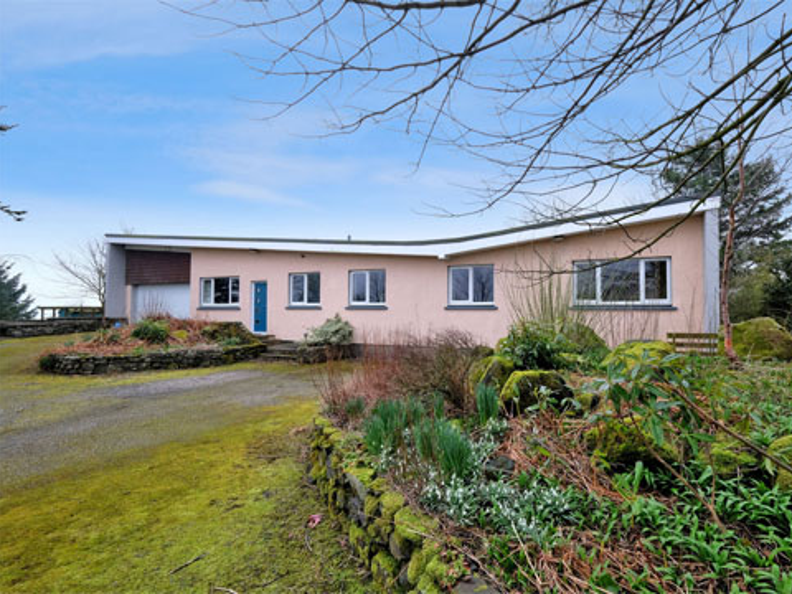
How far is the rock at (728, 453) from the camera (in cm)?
210.9
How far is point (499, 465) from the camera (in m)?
2.600
